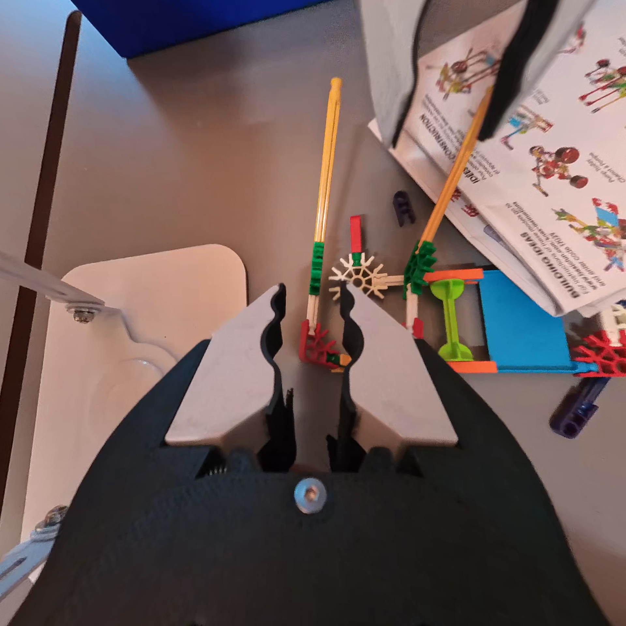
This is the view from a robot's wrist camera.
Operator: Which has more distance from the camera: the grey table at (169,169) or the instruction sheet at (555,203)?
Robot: I think the grey table.
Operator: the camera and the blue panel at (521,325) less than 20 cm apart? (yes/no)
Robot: yes
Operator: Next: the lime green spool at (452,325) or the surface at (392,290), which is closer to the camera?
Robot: Pretty sure it's the lime green spool at (452,325).
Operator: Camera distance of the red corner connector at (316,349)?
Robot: Roughly 15.3 cm from the viewpoint.
